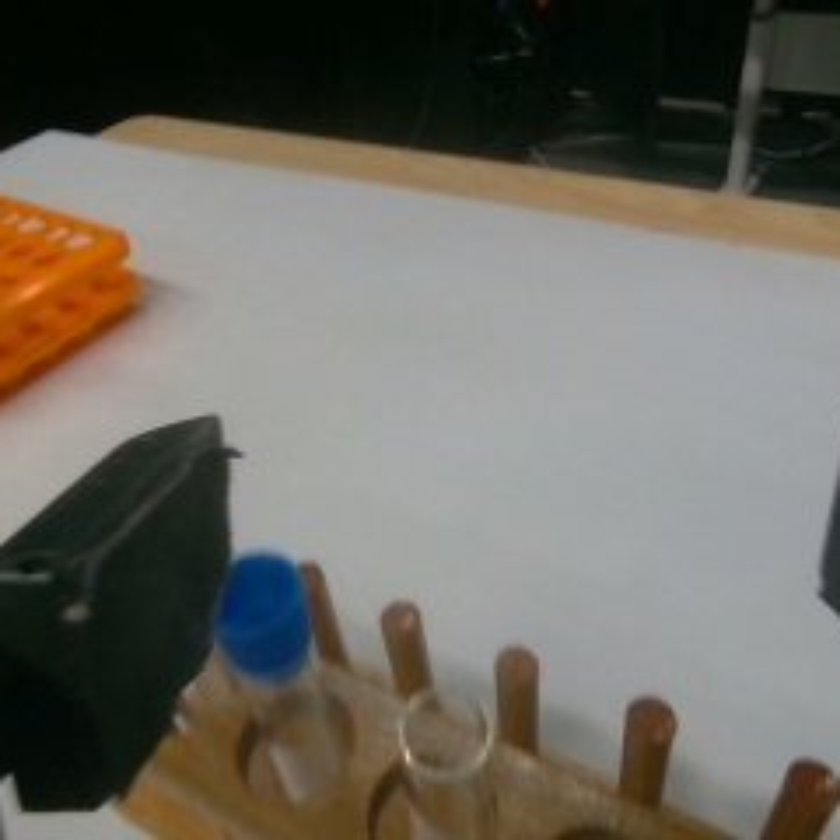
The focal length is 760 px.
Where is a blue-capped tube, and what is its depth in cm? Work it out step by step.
Pixel: (267, 638)
Opposite edges: (238, 687), (312, 667)
Size in pixels = √((312 - 238)² + (687 - 667)²) = 77 px
Actual size ≈ 1.3 cm
Distance from the camera = focal length · actual size / size in pixels = 760 · 1.3 / 77 = 12.8 cm
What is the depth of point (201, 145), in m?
0.660
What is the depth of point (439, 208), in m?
0.491
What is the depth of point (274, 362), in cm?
38.3
